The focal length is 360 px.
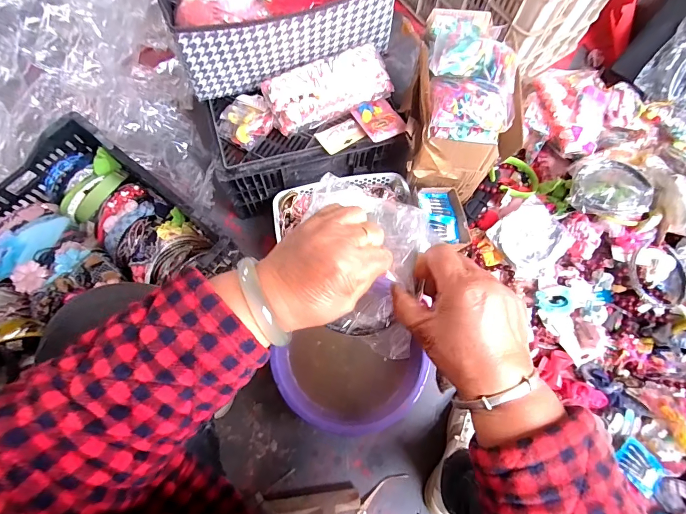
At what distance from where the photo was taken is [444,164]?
685 millimetres

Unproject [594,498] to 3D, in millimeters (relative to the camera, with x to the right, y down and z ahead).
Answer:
(148, 143, 214)

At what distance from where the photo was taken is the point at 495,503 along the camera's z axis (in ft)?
0.776

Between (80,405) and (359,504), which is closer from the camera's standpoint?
(80,405)

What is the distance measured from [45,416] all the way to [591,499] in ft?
1.085

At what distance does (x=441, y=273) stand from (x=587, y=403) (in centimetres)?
64.7

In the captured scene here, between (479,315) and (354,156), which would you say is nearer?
(479,315)

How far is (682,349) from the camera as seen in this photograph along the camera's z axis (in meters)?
0.760

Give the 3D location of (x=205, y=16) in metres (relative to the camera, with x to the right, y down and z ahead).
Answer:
(-0.228, -0.398, 0.598)

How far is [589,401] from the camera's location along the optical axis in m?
0.698

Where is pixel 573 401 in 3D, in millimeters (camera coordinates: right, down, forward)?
(451, 283, 707)

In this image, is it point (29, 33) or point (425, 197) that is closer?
point (425, 197)

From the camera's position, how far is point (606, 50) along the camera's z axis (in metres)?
1.041

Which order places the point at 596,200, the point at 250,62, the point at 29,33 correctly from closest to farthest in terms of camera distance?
the point at 250,62 < the point at 596,200 < the point at 29,33

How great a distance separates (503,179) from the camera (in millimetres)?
904

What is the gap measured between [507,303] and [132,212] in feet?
2.136

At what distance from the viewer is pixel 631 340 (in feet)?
2.478

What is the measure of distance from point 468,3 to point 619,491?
104.8cm

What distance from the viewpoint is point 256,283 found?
0.266 metres

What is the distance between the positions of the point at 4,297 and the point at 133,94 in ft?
1.368

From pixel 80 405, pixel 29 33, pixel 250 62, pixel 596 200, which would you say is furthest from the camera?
pixel 29 33

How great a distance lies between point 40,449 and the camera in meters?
0.214

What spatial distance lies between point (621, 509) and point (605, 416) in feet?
1.962
